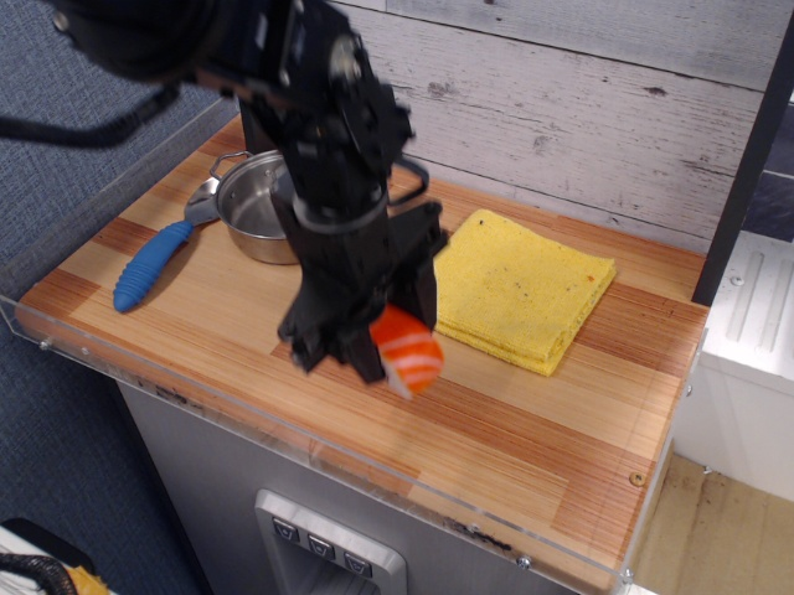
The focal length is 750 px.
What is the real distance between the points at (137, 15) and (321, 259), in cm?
17.4
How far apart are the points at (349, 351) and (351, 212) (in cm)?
7.4
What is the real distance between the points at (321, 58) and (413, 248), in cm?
13.7
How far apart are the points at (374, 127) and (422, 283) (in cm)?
10.1
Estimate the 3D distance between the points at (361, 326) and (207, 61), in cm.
17.2
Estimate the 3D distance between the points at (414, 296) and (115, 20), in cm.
22.4
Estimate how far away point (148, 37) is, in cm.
18.7
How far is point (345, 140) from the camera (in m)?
0.283
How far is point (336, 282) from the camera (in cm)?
34.6
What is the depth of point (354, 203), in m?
0.301
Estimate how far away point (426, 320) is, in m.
0.388
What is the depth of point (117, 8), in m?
0.170
